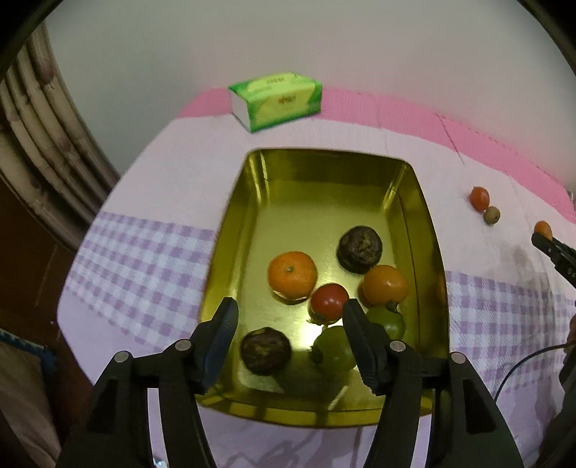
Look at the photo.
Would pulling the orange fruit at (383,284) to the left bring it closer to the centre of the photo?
yes

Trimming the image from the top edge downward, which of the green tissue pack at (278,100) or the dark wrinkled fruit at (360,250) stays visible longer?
the dark wrinkled fruit

